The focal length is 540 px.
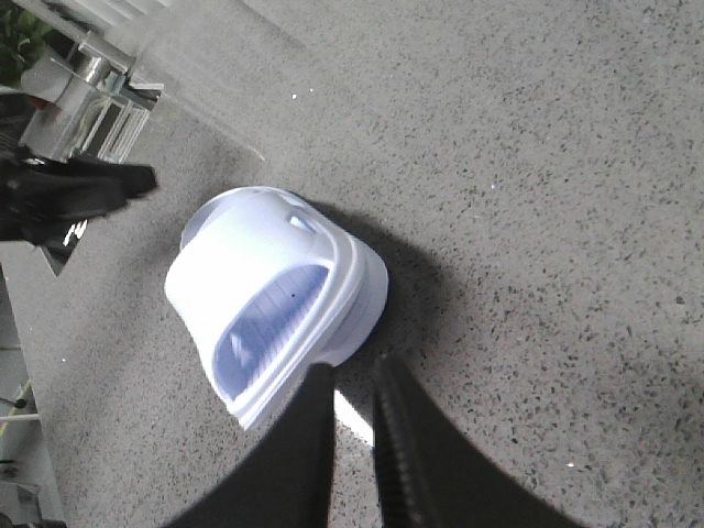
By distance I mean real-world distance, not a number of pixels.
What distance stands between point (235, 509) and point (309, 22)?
1.891 feet

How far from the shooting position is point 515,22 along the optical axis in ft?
1.14

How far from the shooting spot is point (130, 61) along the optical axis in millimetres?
1053

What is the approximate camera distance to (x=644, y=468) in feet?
0.66

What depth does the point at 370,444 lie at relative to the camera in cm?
28.9

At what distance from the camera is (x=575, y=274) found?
24.9 centimetres

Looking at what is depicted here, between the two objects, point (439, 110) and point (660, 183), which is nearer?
point (660, 183)

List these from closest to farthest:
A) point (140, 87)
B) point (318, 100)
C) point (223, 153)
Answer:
point (318, 100), point (223, 153), point (140, 87)

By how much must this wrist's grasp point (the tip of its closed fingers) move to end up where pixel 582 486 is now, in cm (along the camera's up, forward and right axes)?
(-5.9, 9.4, 8.7)

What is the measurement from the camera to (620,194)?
0.822 feet

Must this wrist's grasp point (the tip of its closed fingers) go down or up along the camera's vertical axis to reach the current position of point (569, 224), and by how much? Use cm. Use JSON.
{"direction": "up", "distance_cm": 4.5}

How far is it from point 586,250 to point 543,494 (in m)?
0.11

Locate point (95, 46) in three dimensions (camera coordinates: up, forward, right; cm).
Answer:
(38.1, 100.6, -48.3)

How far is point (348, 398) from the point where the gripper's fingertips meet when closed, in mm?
204

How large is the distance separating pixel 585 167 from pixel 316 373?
0.21 m

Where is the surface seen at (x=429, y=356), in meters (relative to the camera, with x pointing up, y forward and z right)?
(-0.055, 0.286, 0.039)

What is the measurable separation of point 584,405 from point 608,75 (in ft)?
0.56

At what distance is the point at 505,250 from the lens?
28.1 cm

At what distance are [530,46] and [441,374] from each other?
20.5 cm

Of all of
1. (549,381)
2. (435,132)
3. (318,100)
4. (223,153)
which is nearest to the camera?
(549,381)

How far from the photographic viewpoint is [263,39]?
2.116 ft

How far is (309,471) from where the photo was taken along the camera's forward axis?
73 mm

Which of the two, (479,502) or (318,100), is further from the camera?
(318,100)

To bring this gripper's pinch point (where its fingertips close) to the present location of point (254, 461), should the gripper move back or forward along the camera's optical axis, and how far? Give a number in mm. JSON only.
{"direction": "back", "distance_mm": 41}

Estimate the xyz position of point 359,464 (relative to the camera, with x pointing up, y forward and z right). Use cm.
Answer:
(-11.3, 28.9, 0.2)

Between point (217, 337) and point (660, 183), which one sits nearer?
point (660, 183)

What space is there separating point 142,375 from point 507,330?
369mm
